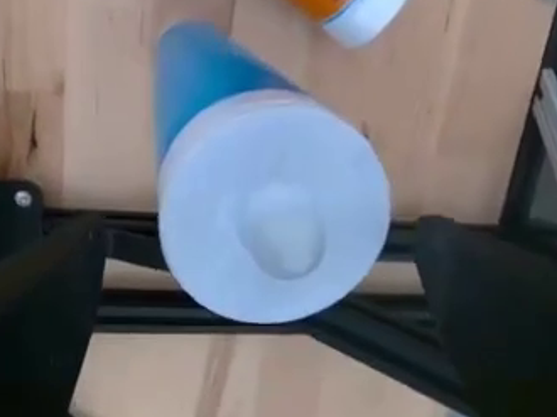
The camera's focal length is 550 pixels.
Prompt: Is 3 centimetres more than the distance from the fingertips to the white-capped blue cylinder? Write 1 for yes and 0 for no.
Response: 1

